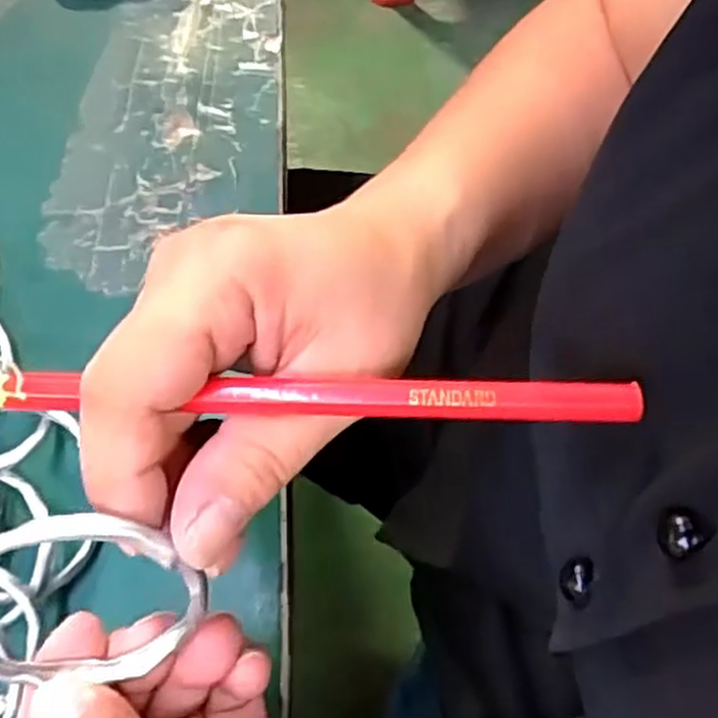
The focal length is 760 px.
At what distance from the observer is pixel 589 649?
19.9cm

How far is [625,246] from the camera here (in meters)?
0.207

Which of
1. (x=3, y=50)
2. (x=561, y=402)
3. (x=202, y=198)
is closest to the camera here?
(x=561, y=402)

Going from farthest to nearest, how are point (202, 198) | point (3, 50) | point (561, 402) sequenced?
point (3, 50) > point (202, 198) > point (561, 402)

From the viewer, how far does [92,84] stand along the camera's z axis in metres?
0.369

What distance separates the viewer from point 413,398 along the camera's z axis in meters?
0.185

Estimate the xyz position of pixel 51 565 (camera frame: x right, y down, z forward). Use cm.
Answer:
(-10.2, 6.6, 28.5)

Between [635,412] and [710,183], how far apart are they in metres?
0.064

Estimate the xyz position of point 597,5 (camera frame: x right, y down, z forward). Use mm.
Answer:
(107, -159, 310)

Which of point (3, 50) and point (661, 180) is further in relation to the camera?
point (3, 50)

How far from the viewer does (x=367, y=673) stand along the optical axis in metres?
0.842

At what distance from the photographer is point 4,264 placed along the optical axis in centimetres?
33.7

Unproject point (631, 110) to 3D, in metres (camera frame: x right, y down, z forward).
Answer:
(0.085, -0.078, 0.219)

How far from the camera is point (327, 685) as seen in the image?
82.5 centimetres

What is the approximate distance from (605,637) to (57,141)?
1.028 ft

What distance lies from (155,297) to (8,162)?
226mm

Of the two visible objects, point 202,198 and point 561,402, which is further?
point 202,198

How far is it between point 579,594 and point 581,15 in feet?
0.791

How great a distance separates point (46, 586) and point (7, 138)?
20.5 cm

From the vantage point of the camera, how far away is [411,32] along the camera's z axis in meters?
1.265

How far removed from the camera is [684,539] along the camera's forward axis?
0.167 m

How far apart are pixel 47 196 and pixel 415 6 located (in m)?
1.177

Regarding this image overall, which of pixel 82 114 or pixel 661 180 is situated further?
pixel 82 114
